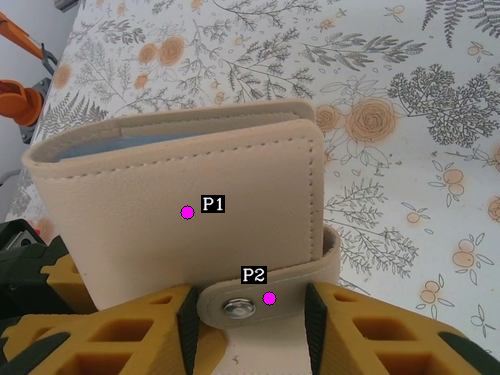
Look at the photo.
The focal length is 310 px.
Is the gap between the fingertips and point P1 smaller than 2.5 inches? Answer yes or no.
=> yes
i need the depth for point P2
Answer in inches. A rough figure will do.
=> ~4 inches
